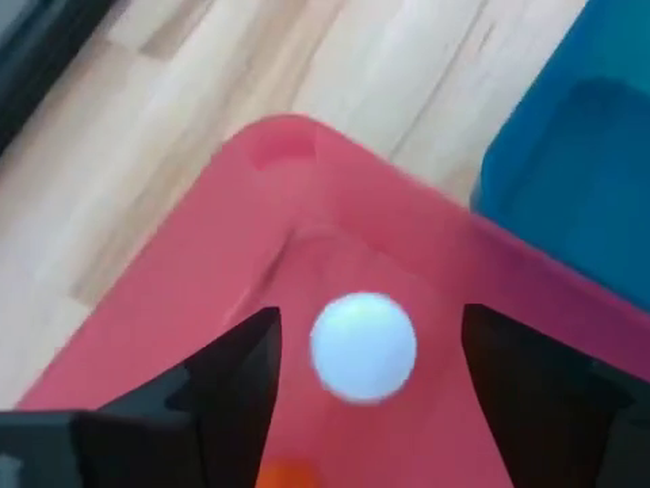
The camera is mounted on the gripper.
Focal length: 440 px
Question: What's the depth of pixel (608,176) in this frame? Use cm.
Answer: 17.8 cm

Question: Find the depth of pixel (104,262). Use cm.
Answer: 19.3 cm

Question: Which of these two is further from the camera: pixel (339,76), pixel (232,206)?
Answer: Pixel (339,76)

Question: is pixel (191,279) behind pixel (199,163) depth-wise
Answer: No

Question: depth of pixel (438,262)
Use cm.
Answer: 15.1 cm

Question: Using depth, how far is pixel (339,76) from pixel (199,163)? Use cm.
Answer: 7.6 cm

